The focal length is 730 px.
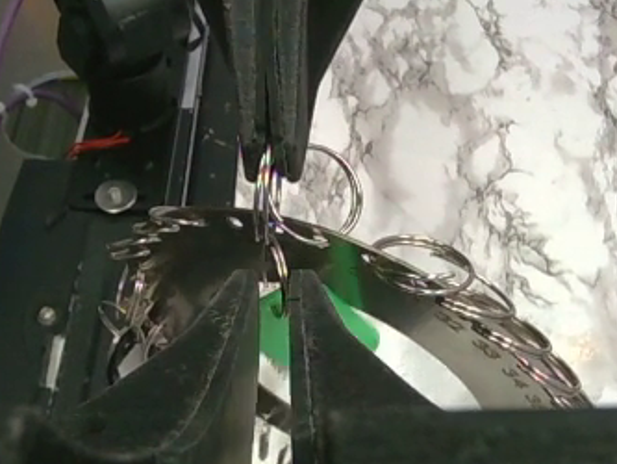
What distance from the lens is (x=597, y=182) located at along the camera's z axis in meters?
0.556

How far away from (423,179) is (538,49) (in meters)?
0.195

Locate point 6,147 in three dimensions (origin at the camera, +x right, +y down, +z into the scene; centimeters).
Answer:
(-23.5, -6.6, 55.9)

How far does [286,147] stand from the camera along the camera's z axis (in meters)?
0.147

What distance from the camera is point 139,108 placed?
1.795 ft

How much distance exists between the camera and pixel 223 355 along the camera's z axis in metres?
0.105

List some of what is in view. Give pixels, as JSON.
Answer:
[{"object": "green key", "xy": [358, 327]}, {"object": "banded keyring", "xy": [523, 335]}]

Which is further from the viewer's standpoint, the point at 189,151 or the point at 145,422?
the point at 189,151

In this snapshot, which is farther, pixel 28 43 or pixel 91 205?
pixel 28 43

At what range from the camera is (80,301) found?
1.580ft

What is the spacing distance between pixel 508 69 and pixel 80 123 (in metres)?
0.366

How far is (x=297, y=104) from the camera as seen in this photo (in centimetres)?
14.6

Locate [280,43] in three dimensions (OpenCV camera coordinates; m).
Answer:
(-0.006, -0.037, 0.143)

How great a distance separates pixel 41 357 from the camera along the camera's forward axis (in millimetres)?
458

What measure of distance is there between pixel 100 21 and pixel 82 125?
0.445 feet

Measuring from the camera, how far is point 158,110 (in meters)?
0.560

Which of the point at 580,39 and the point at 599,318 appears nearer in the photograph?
the point at 599,318

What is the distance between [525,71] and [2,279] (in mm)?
453
